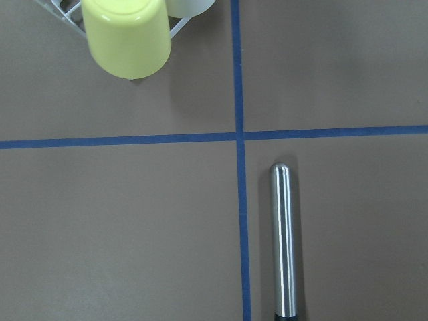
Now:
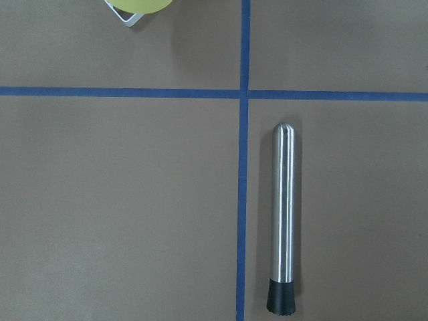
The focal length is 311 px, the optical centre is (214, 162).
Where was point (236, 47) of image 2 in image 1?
[230, 93]
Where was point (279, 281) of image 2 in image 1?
[283, 316]
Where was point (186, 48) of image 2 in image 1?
[183, 96]
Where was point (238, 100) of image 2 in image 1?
[235, 142]
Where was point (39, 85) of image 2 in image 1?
[52, 138]
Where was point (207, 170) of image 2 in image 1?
[209, 209]
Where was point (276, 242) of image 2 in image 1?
[278, 277]
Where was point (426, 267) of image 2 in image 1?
out of view
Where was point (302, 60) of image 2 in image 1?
[294, 101]
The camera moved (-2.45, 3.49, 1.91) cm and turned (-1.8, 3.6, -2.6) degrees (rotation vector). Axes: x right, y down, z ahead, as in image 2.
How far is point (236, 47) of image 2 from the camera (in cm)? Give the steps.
Same point in image 1: (230, 93)
Lens distortion: small
Corrected for the turn = (230, 93) rotated by (1.8, -3.6, 2.6) degrees = (214, 83)
Disparity in y = 83 − 47 = 36 px
Pixels from centre = 83 − 162 = -79 px
Depth = (focal length × move down − pixels from centre × move ahead) ÷ disparity = (311 × 3.49 − (-79) × 1.91) ÷ 36 = (1085.39 − (-150.89)) ÷ 36 = 1236.28 ÷ 36 = 34.3 cm
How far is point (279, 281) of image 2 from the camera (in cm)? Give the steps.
Same point in image 1: (283, 316)
Lens distortion: small
Corrected for the turn = (283, 316) rotated by (1.8, -3.6, 2.6) degrees = (255, 305)
Disparity in x = 255 − 279 = -24 px
Pixels from centre = 255 − 214 = 41 px
Depth = (focal length × move right − pixels from centre × move ahead) ÷ disparity = (311 × (-2.45) − 41 × 1.91) ÷ (-24) = (-761.95 − 78.31) ÷ (-24) = -840.26 ÷ (-24) = 35.0 cm
